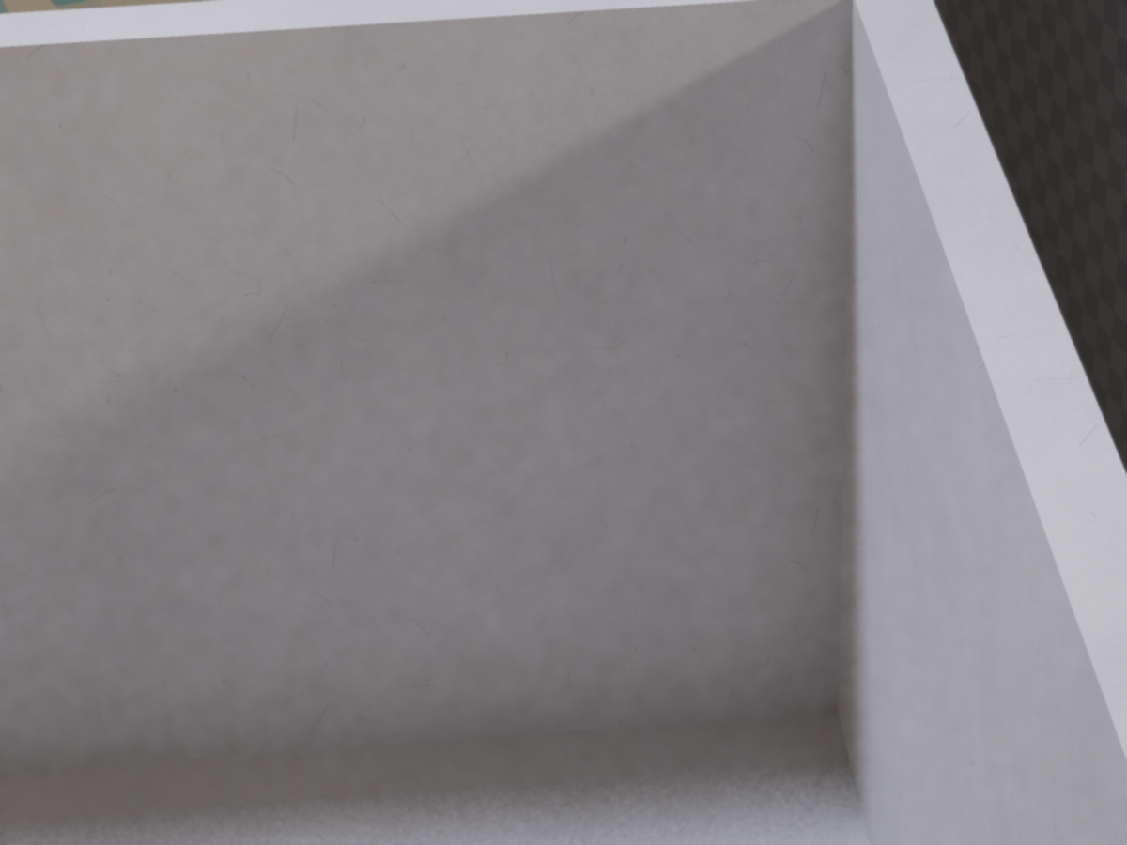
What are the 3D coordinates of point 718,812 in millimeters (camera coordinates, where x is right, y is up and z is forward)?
(32, -80, 623)

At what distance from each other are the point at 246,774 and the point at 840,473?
0.457 ft

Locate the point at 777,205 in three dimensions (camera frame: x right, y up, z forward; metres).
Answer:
(0.041, 0.041, 0.581)

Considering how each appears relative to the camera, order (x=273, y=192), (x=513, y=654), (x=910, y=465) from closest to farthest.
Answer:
1. (x=910, y=465)
2. (x=273, y=192)
3. (x=513, y=654)

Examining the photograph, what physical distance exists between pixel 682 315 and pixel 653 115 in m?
0.044

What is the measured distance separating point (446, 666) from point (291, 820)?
45mm

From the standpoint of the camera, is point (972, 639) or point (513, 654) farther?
point (513, 654)

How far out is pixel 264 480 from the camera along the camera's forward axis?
1.990 ft

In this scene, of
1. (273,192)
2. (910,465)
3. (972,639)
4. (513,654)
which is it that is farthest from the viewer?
(513,654)

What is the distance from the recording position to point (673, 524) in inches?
24.40

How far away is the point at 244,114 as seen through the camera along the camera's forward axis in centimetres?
56.2

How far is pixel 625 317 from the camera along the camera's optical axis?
59.2cm

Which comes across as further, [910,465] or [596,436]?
[596,436]

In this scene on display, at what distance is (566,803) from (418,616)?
1.93 inches

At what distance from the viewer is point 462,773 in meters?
0.636

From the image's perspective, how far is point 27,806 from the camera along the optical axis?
0.632 meters

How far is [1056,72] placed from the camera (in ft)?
4.265

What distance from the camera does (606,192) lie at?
577 mm

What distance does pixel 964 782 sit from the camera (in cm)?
49.3

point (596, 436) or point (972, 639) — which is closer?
point (972, 639)

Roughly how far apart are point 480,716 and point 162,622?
71 millimetres

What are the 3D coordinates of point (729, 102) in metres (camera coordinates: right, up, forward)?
(0.031, 0.060, 0.568)

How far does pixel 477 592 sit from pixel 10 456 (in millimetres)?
99
